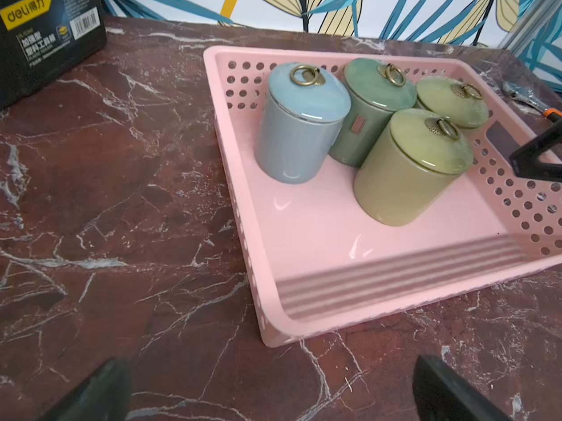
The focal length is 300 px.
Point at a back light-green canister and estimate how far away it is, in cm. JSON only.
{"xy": [452, 102], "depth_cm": 30.7}
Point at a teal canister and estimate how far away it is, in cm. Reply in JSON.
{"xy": [377, 84], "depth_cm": 29.8}
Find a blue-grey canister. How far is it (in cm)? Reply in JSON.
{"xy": [300, 127], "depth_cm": 26.2}
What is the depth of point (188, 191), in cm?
29.3
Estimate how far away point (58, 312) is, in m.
0.213
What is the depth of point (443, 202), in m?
0.357
